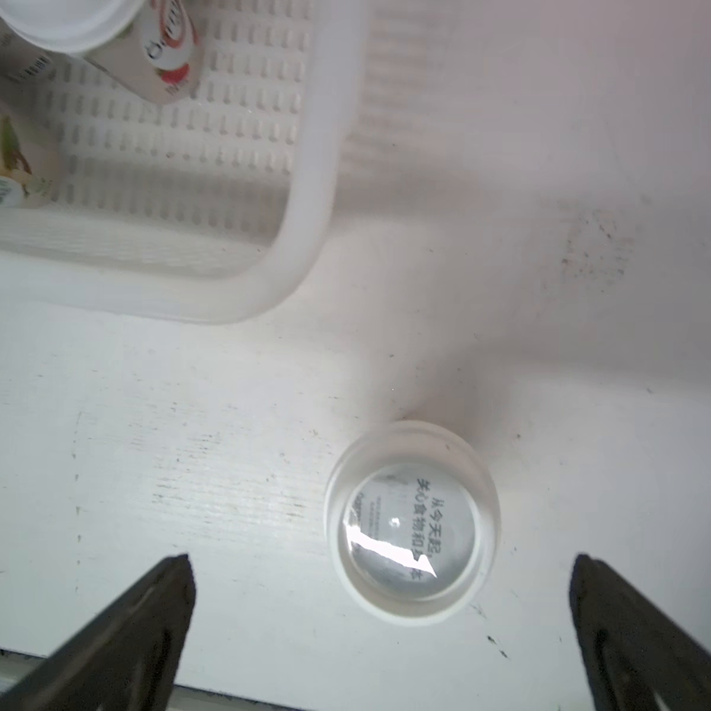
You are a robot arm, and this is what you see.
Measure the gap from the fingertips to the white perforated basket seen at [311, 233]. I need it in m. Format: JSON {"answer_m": 0.090}
